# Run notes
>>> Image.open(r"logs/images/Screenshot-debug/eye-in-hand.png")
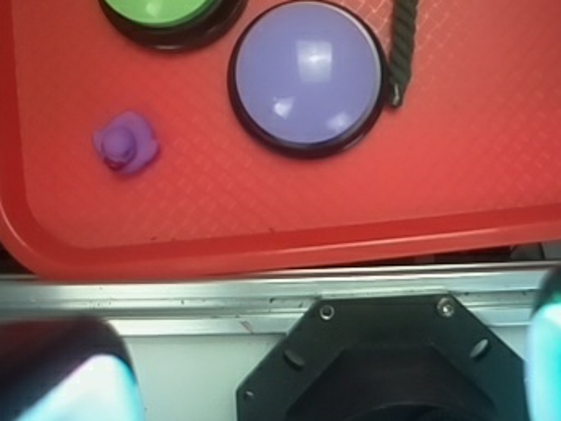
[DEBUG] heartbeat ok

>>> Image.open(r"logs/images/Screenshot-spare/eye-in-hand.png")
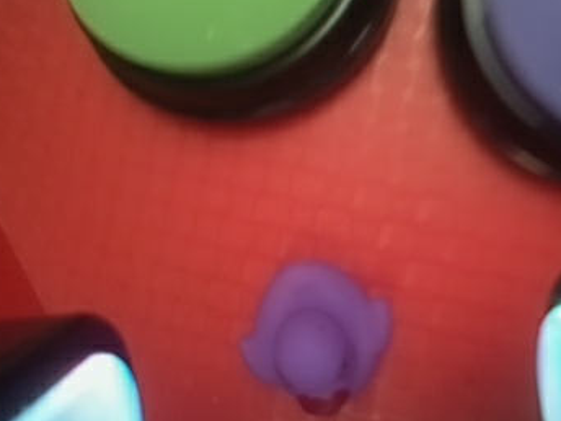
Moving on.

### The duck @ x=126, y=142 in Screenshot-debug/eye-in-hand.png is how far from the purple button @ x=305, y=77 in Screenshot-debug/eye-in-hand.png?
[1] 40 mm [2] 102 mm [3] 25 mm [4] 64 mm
2

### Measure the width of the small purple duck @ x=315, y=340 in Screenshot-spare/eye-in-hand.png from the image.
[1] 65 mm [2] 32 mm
2

